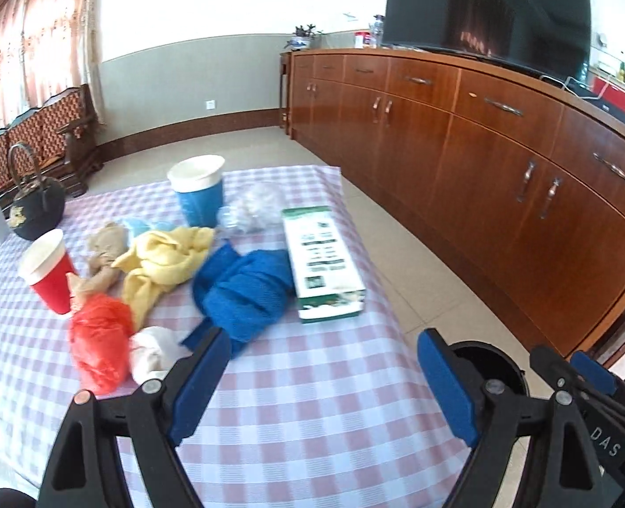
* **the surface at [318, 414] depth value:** 166 mm
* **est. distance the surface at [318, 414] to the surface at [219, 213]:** 237 mm
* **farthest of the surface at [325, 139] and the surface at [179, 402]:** the surface at [325, 139]
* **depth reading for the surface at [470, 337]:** 731 mm
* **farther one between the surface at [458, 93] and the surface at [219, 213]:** the surface at [458, 93]
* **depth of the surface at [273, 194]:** 318 mm
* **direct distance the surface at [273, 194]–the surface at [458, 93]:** 797 mm
